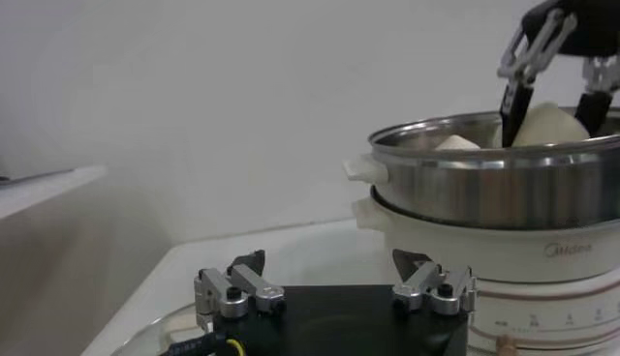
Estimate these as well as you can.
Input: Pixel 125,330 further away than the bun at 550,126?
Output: Yes.
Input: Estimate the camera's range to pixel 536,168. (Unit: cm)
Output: It's about 25.2 cm away.
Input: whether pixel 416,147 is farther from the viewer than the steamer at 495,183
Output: Yes.
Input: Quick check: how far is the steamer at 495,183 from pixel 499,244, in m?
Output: Looks like 0.059 m.
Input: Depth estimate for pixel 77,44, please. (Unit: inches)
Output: It's roughly 24.2 in from the lens.
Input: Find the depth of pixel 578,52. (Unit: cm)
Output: I'd estimate 26.1 cm.
